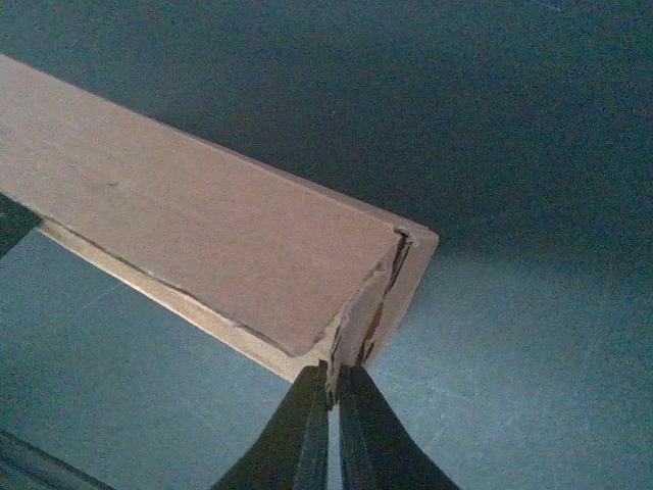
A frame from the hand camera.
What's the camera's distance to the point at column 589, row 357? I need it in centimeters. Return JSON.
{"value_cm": 16.3}

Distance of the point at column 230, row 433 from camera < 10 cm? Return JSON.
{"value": false}

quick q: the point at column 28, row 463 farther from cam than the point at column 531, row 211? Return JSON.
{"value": true}

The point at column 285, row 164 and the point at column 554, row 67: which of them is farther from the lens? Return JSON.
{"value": "point at column 285, row 164"}

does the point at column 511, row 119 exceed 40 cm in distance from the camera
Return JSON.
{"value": false}

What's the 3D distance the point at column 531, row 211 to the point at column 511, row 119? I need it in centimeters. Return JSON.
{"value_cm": 4.0}

